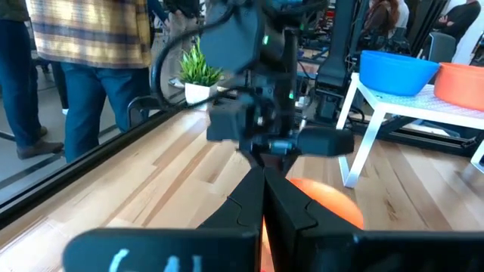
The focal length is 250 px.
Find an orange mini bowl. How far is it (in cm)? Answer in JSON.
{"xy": [459, 80], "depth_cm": 36.7}
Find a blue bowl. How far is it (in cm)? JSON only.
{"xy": [395, 75], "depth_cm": 38.7}
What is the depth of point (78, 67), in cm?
95.4
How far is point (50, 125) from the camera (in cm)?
209.9
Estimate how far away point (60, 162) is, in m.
1.799
